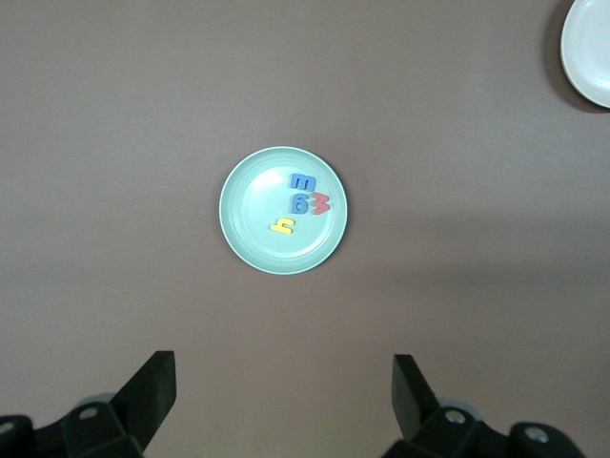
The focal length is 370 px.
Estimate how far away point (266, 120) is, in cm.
57.8
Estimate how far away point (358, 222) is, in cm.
59.7
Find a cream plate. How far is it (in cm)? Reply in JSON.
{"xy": [593, 48], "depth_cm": 53.5}
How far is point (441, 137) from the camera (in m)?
0.57
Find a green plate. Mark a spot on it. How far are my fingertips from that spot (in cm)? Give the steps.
Where the fingertips would meet: pixel (284, 372), depth ≈ 16.4 cm
Green plate: pixel (250, 206), depth ≈ 59.6 cm
Forward = object depth - fingertip depth = 59.6 - 16.4 = 43.2 cm
Right of the fingertips ≈ -8.3 cm
Down from the fingertips ≈ -10.5 cm
Total distance = √(forward² + right² + down²) = √(43.2² + (-8.3)² + (-10.5)²) = 45.2 cm
